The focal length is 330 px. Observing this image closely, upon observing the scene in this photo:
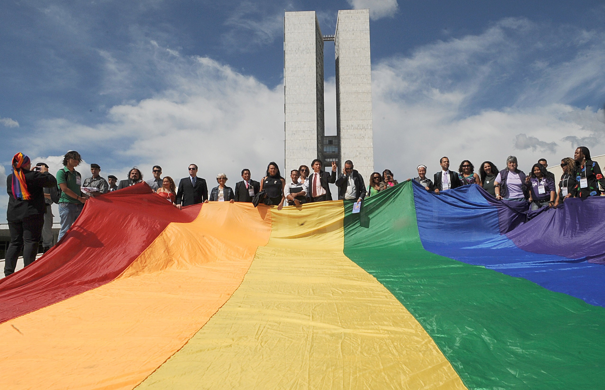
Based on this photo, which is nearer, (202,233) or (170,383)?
(170,383)

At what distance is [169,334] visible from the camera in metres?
1.95

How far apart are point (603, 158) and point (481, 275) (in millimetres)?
16456

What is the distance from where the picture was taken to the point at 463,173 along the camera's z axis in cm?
648

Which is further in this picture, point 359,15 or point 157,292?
point 359,15

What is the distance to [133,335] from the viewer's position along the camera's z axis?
1941mm

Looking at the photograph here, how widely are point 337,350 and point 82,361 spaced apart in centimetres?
128

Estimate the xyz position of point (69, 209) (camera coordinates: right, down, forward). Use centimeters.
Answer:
(-307, 19, 430)

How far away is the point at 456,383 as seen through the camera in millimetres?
1373

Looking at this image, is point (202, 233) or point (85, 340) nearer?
point (85, 340)

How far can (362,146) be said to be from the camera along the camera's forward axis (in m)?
34.2

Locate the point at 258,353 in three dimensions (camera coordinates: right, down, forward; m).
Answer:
(-0.23, 0.80, 1.66)

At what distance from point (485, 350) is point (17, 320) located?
2.98m

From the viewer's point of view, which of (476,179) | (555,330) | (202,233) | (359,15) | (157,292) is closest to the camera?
(555,330)

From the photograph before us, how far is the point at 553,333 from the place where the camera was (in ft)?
6.01

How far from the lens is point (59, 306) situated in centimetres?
255

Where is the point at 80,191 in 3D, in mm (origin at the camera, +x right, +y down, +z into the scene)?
(-3060, -47, 4496)

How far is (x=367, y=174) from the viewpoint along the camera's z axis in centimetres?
3353

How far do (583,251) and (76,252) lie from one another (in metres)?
5.87

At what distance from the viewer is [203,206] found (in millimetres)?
5547

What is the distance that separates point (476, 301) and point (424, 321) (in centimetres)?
59

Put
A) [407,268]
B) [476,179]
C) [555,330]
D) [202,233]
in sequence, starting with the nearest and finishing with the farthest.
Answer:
[555,330] < [407,268] < [202,233] < [476,179]

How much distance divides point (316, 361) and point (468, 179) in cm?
574
